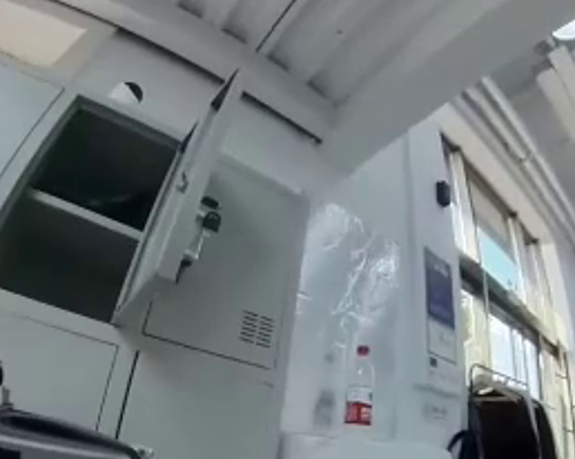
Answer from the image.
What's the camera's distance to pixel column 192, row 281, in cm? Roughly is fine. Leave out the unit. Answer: 61
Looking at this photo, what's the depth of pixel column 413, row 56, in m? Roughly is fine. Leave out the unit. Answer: 1.37
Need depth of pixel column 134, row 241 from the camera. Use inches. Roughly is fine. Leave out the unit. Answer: 26
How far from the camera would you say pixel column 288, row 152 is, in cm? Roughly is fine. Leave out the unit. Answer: 163
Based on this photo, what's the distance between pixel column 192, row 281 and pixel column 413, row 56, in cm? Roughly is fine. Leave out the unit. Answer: 133
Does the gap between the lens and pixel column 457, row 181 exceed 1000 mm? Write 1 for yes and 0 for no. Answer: 1
